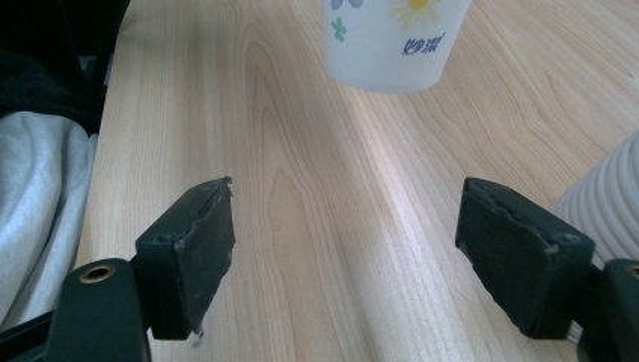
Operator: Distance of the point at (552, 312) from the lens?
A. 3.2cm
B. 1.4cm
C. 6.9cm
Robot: C. 6.9cm
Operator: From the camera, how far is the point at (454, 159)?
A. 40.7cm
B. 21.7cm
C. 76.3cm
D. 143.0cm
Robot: B. 21.7cm
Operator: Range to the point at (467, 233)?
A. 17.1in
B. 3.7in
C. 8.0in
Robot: B. 3.7in
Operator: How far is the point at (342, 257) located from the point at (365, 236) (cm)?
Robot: 1.8cm
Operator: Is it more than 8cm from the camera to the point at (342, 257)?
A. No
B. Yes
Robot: B. Yes
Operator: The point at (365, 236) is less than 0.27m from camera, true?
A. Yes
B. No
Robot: A. Yes
